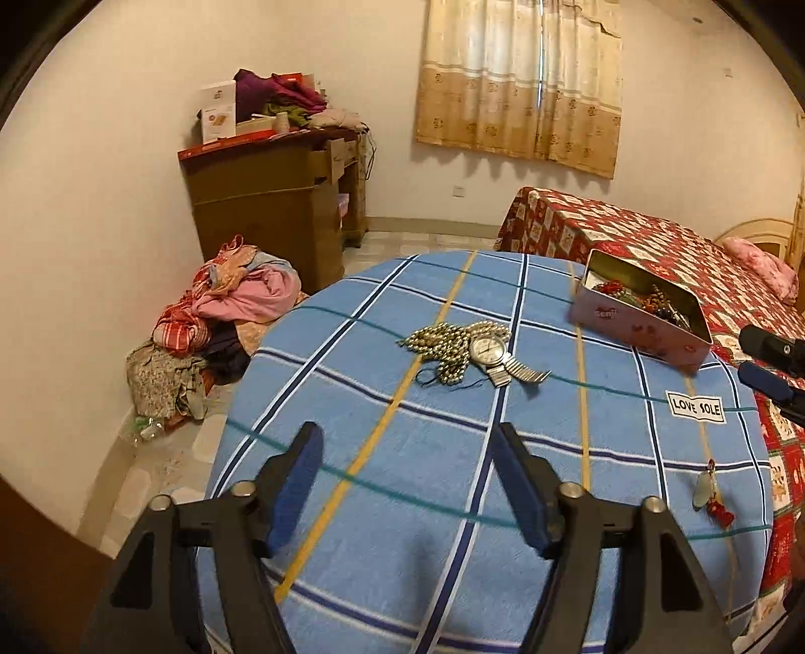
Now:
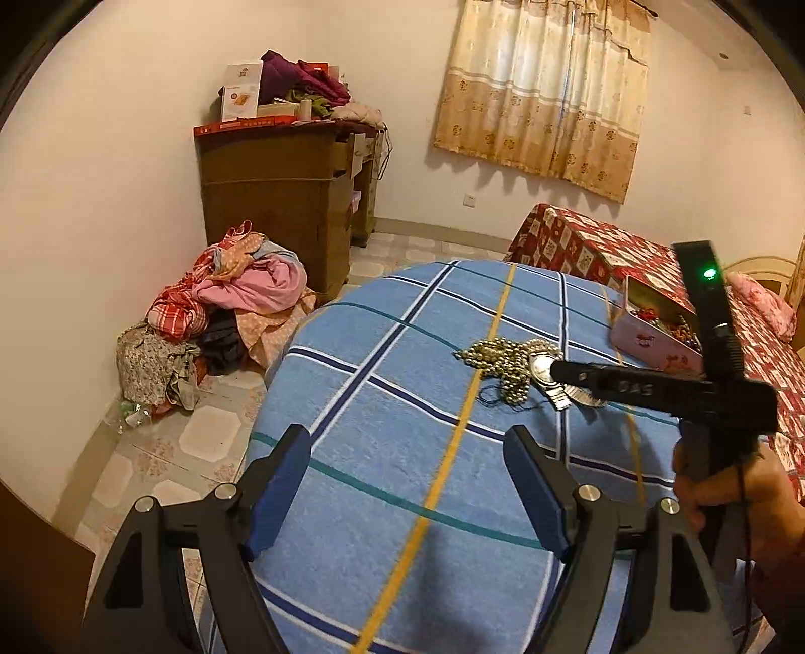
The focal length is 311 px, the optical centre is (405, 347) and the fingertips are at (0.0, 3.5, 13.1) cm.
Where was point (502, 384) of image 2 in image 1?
[439, 365]
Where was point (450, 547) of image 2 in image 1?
[365, 508]
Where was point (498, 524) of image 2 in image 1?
[416, 491]
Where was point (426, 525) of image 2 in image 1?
[345, 489]
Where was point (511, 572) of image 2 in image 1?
[422, 535]
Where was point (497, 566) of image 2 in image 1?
[408, 528]
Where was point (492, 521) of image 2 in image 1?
[409, 487]
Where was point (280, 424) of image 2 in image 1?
[243, 416]
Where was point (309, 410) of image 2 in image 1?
[263, 400]
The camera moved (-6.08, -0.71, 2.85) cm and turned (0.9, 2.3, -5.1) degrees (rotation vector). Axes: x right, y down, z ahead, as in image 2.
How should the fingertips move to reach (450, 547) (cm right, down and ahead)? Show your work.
Same point in image 1: (365, 508)
Lens distortion: too large to triangulate
Estimated depth ≈ 13.3 cm
Right of the camera ≈ 2.3 cm
Down from the camera ≈ 10.2 cm
From the fingertips = (right, down, depth) - fingertips = (2.3, 10.2, 13.3) - (0.0, 3.5, 13.1) = (2.3, 6.7, 0.2) cm
Is that point where the fingertips would close? no
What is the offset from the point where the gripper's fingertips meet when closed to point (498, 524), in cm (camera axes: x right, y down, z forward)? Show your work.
Same point in image 1: (416, 491)
Lens distortion: too large to triangulate
Estimated depth ≈ 14.7 cm
Right of the camera ≈ 5.2 cm
Down from the camera ≈ 9.9 cm
From the fingertips = (right, down, depth) - fingertips = (5.2, 9.9, 14.7) - (0.0, 3.5, 13.1) = (5.2, 6.4, 1.6) cm
Is that point where the fingertips would close? no
